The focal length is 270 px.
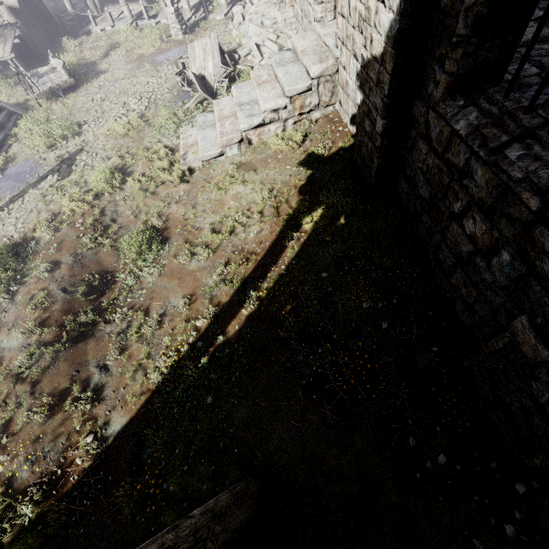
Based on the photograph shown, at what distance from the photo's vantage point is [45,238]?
26.2 ft

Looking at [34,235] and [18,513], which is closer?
[18,513]

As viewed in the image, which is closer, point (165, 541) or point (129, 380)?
point (165, 541)

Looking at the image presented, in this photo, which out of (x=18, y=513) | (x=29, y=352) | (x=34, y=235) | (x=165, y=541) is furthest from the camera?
(x=34, y=235)

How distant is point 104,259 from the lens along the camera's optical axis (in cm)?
796

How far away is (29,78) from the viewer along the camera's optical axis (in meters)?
13.4

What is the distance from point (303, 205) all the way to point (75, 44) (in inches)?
865

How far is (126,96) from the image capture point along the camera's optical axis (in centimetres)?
1229

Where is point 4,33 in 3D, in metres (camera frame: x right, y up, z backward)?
(-15.28, 13.63, -15.55)

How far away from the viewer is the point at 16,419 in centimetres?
541

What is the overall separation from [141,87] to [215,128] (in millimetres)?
6379

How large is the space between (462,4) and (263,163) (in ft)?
18.4

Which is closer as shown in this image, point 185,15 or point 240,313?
point 240,313

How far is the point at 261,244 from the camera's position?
6.73 m

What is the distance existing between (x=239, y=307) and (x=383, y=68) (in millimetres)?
4940

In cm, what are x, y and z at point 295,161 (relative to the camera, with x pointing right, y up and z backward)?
(58, 310, -755)

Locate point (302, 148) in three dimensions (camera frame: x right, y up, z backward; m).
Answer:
(0.76, 3.44, -7.50)

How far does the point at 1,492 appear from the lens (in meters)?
4.76

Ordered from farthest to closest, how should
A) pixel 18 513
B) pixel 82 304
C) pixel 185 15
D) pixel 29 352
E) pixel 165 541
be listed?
pixel 185 15 > pixel 82 304 > pixel 29 352 > pixel 18 513 > pixel 165 541

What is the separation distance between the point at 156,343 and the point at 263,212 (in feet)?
13.3

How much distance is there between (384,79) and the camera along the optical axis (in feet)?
14.1

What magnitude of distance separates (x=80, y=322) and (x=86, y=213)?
3730 mm

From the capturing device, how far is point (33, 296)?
7020 millimetres
